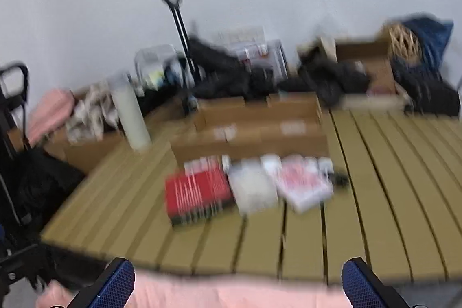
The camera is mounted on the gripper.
Operator: If the camera were pointing due south, would the white bottle @ [130, 114] be east or west of the white-and-red packet @ [303, 182]?
Robot: East
Operator: Of the white-and-red packet @ [303, 182] or the white bottle @ [130, 114], which would a right-moving sweep hit last?
Robot: The white-and-red packet
Operator: Trimming the image upward from its lower edge, which of the white-and-red packet @ [303, 182] or the white bottle @ [130, 114] is the first to be trimmed off?
Robot: The white-and-red packet
